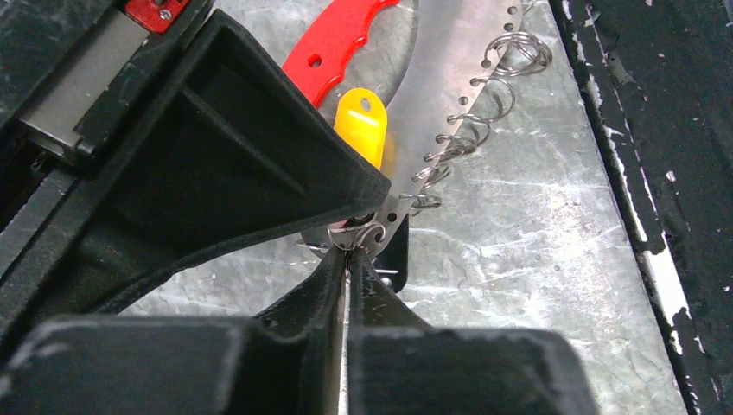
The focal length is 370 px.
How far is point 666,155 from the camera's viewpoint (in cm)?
16.5

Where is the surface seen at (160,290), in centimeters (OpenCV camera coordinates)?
(-11.6, 4.6, 21.0)

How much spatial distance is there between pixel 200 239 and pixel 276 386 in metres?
0.062

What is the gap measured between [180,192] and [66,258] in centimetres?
2.8

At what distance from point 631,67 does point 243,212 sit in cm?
17.9

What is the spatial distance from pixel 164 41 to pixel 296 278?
0.455ft

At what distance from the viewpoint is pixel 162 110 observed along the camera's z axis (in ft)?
0.273

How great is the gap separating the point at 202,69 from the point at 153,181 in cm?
3.0

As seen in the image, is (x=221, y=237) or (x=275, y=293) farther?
(x=275, y=293)

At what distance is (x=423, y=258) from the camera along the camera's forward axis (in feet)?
0.607

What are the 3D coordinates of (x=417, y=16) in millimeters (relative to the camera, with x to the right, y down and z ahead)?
(25, -95, 183)

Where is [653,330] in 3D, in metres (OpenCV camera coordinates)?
(0.131, 0.055, 0.168)

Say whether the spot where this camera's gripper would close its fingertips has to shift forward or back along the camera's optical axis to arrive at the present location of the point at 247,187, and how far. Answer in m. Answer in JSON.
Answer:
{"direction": "back", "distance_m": 0.043}

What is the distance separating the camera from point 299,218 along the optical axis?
117 mm

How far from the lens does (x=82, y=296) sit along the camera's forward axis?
0.262 feet

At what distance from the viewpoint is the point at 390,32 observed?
0.608ft

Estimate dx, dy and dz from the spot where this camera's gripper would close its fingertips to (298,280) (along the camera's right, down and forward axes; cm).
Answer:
(-2.9, 2.0, 4.7)

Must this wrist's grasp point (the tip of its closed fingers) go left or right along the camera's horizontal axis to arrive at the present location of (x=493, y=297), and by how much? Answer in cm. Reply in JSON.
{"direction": "right", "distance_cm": 6.8}

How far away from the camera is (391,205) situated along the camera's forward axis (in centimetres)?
17.2

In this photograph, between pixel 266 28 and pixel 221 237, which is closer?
pixel 221 237

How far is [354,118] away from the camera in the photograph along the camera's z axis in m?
0.144

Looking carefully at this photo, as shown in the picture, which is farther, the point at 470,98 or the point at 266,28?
the point at 266,28

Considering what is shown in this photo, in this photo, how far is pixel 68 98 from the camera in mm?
68

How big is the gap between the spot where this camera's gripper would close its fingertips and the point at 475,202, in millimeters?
70

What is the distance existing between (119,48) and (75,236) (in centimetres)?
3.8
